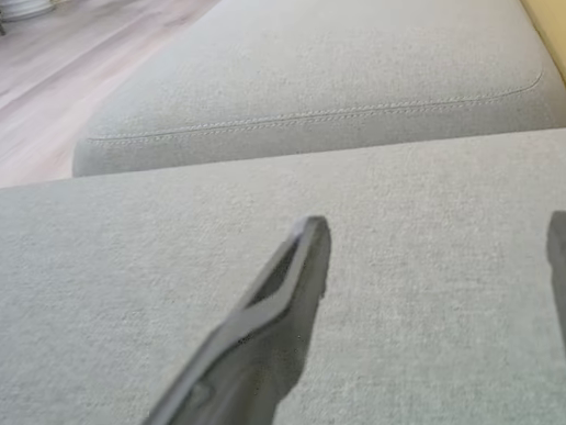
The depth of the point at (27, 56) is 2565 millimeters.
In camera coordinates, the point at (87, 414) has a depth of 238 millimeters.
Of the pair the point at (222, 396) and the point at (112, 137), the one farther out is the point at (112, 137).
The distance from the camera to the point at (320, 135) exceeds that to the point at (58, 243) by 190 millimeters.
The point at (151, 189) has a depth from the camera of 406 millimeters.
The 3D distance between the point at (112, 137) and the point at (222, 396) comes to 596 millimeters.
